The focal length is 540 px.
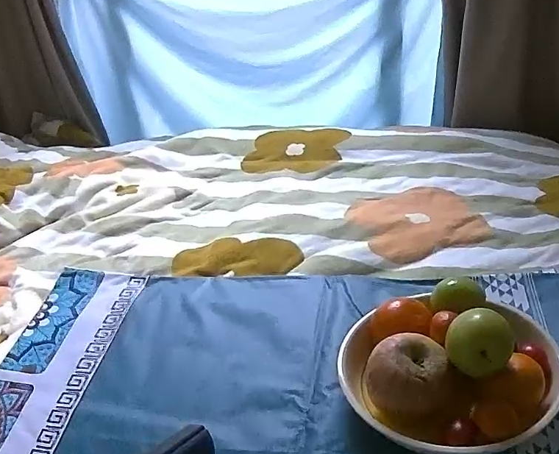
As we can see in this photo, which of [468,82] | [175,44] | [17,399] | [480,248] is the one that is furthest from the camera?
[175,44]

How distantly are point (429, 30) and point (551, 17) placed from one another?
40.0 centimetres

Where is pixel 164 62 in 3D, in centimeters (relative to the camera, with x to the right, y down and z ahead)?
(-41.1, -57.1, 182.2)

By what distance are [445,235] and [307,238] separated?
0.883ft

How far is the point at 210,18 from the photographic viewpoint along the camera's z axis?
1.738 m

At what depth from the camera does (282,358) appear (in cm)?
51.9

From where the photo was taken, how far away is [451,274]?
3.044ft

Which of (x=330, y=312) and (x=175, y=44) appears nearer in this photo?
(x=330, y=312)

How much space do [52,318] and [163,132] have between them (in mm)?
1400

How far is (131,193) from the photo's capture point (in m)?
1.325

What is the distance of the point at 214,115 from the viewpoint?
188.1 cm

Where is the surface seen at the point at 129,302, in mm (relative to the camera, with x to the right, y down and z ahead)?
(-180, 84, 631)

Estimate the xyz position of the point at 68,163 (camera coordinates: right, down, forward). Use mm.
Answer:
(-615, -193, 1502)

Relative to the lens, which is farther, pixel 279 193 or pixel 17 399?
pixel 279 193

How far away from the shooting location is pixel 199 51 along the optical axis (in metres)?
1.794

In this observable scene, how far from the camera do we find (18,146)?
1666 mm

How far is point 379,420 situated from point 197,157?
118.1 cm

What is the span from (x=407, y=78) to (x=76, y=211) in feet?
3.665

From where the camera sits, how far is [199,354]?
538 millimetres

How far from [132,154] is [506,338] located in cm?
130.2

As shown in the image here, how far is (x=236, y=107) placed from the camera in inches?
73.25

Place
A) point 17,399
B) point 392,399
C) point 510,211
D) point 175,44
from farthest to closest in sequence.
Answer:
point 175,44, point 510,211, point 17,399, point 392,399

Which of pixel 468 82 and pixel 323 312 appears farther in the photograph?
pixel 468 82
